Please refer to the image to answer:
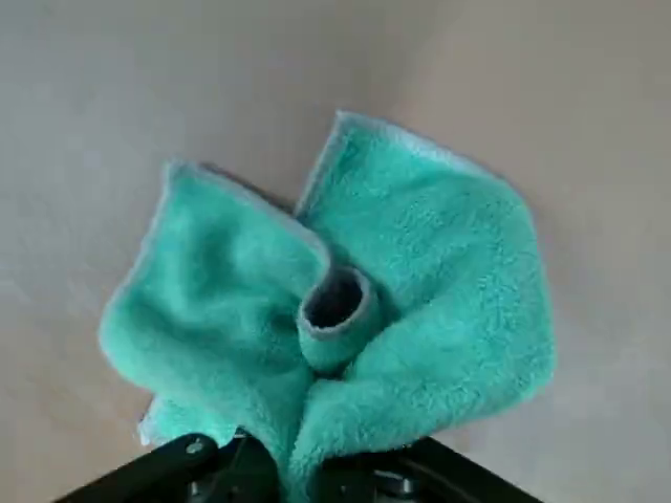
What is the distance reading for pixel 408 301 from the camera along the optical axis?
165 mm

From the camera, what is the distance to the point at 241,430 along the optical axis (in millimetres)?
146

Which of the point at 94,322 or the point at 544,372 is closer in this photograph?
the point at 544,372

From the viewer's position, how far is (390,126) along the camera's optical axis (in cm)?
17.2

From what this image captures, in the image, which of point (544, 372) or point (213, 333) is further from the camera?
point (213, 333)

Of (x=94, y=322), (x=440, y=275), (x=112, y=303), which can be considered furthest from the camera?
(x=94, y=322)

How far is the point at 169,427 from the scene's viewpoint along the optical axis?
19.6 centimetres

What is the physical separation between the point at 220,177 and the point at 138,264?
0.058m

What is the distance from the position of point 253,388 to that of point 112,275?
0.330 feet

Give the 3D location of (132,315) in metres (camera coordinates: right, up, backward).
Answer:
(-0.091, -0.028, -0.179)

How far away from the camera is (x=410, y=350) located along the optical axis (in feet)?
0.478

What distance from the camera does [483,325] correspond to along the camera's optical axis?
143mm

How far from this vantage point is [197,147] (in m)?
0.184

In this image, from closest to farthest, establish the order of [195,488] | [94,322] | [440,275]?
1. [195,488]
2. [440,275]
3. [94,322]

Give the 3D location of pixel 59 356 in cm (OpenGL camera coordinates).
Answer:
(-14.7, -5.5, -21.2)

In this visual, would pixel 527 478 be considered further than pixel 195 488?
Yes

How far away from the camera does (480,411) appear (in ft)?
0.439

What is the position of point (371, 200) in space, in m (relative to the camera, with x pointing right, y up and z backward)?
(0.015, 0.023, -0.182)

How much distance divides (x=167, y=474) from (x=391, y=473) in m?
0.070

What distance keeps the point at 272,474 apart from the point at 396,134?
13.7 cm

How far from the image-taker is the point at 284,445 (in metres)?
0.140

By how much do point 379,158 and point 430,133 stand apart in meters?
0.024

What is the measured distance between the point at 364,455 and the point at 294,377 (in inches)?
1.79
